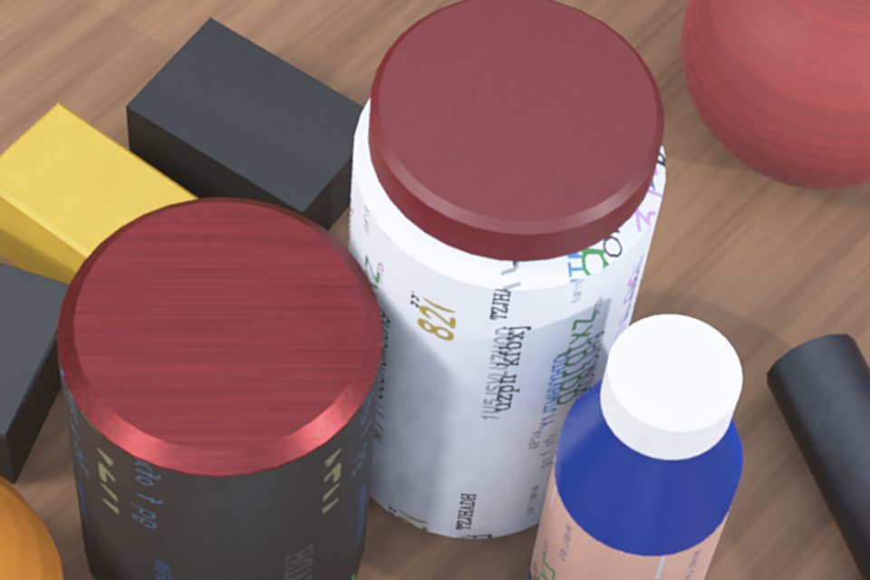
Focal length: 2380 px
which is nearer, the can near (221, 396) or the point at (345, 239)
[a] the can near (221, 396)
[b] the point at (345, 239)

[a] the can near (221, 396)

What is the depth value of the bottle near (645, 460)?
[a] 911 millimeters
[b] 534 millimeters
[c] 1555 millimeters
[d] 2653 millimeters

[b] 534 millimeters

Measure the straight-line distance from the can near (221, 396) to the block near (246, 127).
[a] 74 millimeters
[b] 340 millimeters
[c] 159 millimeters
[d] 728 millimeters

[c] 159 millimeters

